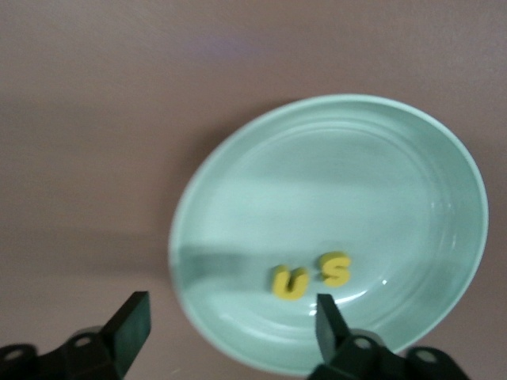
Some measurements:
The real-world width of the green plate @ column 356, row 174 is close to 19.5 cm.
